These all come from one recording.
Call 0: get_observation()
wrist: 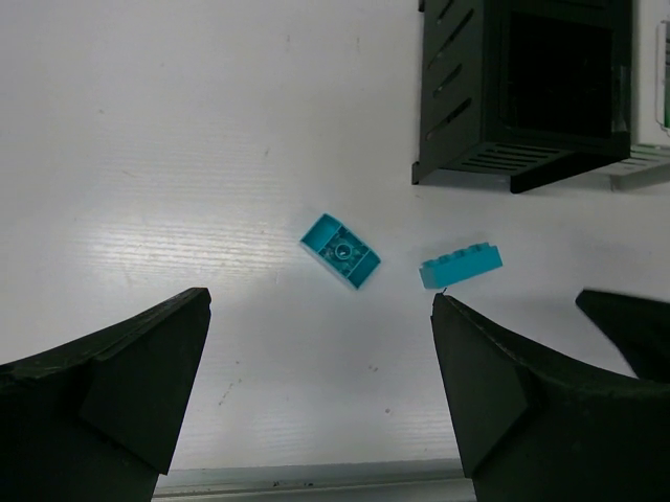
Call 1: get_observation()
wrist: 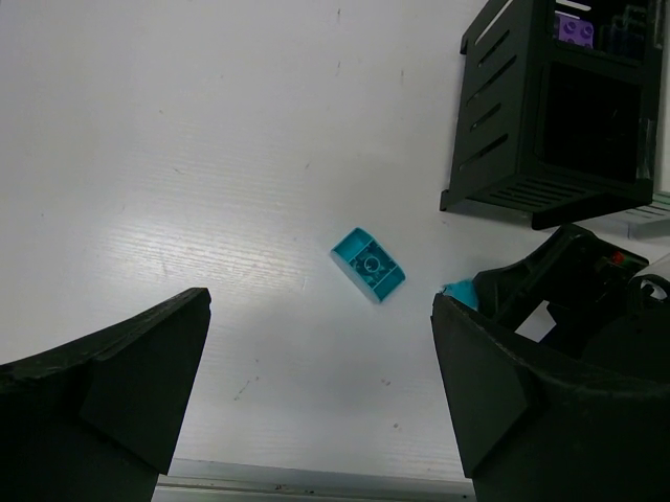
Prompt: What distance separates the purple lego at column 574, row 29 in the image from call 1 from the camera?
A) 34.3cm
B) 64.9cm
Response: A

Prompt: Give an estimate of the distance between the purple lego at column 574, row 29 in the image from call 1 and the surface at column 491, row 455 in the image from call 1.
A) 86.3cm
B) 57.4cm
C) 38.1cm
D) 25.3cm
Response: C

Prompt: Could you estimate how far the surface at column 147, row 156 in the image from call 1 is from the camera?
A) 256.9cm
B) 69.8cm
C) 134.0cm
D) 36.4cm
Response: D

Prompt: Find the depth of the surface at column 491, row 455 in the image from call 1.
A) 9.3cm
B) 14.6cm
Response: A

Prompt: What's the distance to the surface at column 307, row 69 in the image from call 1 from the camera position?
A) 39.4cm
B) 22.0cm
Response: A

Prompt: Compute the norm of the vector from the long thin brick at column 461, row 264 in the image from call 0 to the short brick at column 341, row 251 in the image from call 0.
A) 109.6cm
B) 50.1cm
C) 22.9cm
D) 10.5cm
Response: D

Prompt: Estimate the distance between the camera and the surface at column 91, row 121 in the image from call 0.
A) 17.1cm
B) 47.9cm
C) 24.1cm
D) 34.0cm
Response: D

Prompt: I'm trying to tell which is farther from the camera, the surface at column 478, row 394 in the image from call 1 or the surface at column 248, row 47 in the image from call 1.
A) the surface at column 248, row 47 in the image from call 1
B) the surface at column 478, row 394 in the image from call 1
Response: A

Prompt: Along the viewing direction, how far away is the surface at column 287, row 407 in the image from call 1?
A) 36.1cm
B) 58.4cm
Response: A

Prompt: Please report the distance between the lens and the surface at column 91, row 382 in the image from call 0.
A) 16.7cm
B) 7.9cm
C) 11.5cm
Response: B

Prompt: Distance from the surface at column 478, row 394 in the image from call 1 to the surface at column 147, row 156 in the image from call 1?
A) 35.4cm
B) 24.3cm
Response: A

